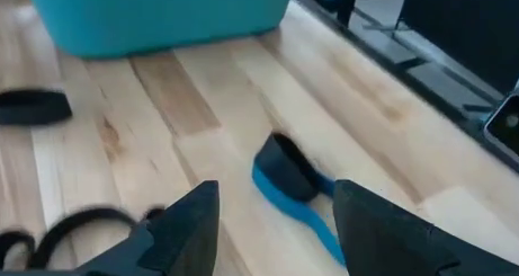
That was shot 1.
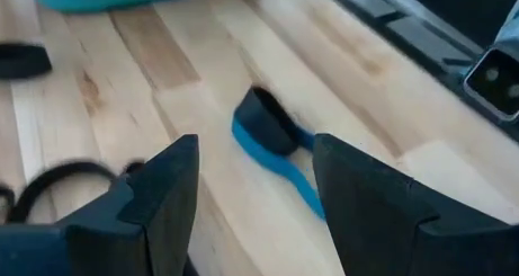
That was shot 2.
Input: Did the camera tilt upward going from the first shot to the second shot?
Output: no
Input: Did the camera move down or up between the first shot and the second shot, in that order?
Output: down
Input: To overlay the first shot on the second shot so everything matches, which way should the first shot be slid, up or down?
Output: up
